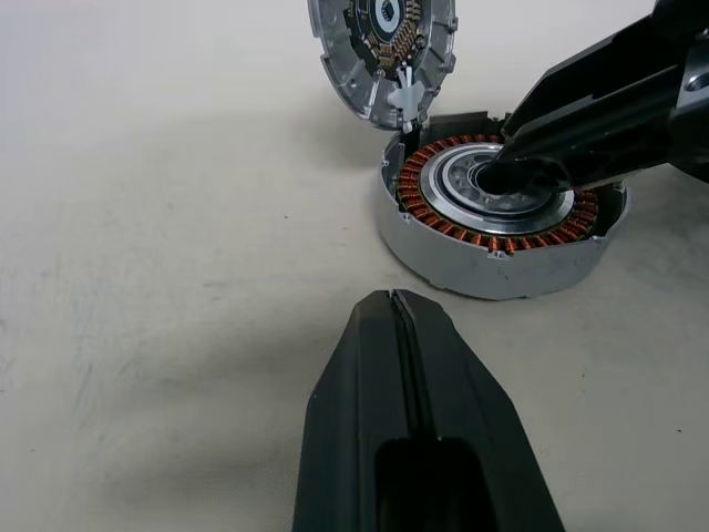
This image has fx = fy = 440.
The z-distance from the camera to pixel (249,129) is twenty-four centimetres.
The z-distance from the camera to pixel (521,275) is fourteen centimetres.
The vector from pixel (270,470) to pixel (254,233) has a length of ten centimetres.
Judging by eye, pixel (270,470) is twelve centimetres from the camera.
The distance from the camera to pixel (574,351) is fourteen centimetres.
Pixel (521,275) and pixel (249,129) are seventeen centimetres apart.
